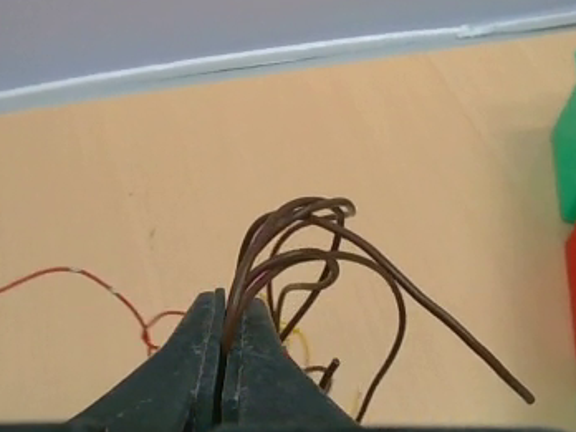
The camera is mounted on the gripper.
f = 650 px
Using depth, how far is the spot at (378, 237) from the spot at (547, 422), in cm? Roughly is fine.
17
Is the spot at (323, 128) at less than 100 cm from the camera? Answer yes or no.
yes
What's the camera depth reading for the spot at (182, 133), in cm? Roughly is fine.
53
